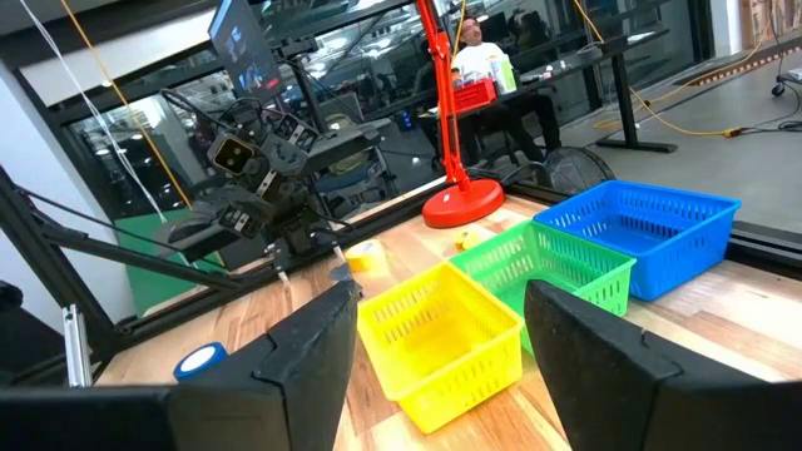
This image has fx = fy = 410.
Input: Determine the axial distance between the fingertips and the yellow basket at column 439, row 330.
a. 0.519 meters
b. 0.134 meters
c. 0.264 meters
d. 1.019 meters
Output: c
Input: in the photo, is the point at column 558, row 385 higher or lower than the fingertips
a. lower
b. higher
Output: a
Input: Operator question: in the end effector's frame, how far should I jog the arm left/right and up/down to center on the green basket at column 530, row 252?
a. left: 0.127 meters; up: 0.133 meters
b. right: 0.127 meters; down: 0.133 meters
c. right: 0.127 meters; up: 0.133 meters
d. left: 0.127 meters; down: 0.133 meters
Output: b
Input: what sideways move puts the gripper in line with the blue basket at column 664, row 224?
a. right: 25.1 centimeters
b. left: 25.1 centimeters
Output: a
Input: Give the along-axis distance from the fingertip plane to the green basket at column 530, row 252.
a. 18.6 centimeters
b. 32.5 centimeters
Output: b
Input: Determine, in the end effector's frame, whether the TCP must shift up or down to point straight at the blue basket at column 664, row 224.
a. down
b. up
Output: a
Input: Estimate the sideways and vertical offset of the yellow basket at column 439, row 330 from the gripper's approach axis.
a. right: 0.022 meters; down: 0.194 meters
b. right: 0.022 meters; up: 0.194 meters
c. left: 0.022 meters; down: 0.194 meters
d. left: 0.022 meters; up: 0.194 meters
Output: a
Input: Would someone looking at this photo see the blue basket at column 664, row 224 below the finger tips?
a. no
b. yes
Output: a
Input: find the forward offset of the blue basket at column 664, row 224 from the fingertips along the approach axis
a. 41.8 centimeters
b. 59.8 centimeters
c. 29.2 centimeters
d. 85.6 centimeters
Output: c
